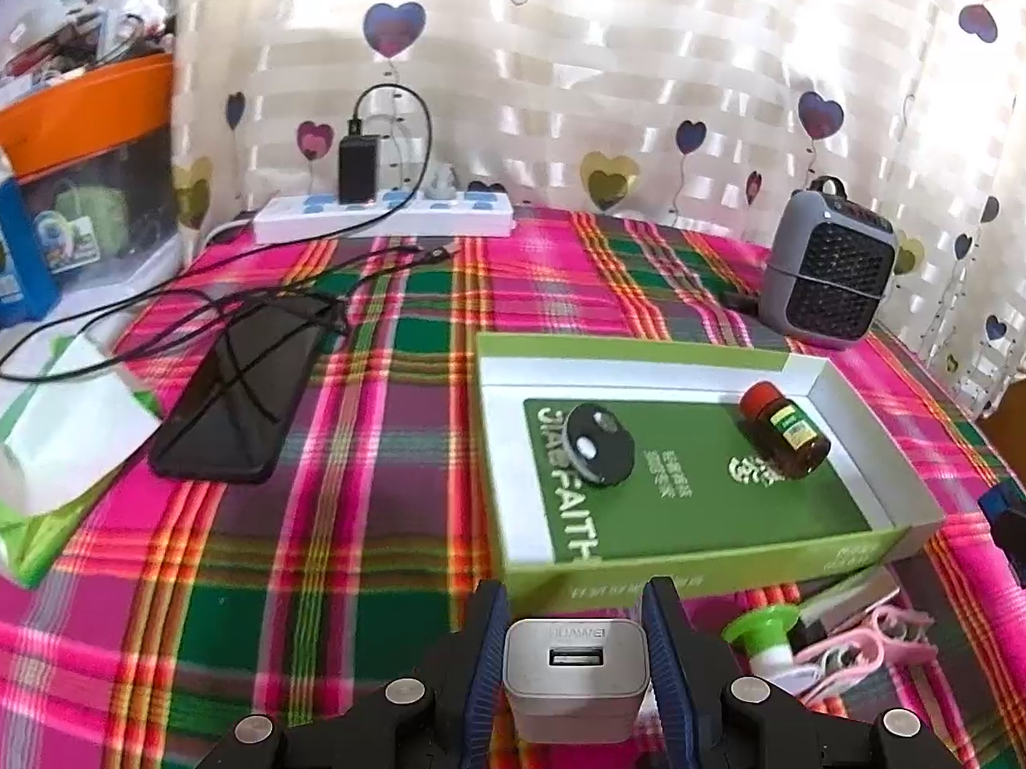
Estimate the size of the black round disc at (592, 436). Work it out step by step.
Physical size ≈ 4.1 cm
Endpoints: (574, 409), (622, 481)
Size in pixels = √((622 - 574)² + (481 - 409)²) = 87 px
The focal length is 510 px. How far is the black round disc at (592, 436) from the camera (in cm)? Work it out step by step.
Distance = focal length · physical size / size in pixels = 510 · 4.1 / 87 = 24.0 cm
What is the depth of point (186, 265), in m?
0.367
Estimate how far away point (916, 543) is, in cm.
23.6
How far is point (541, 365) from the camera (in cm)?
28.3
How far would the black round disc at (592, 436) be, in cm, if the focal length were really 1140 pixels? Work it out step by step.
Distance = focal length · physical size / size in pixels = 1140 · 4.1 / 87 = 53.7 cm
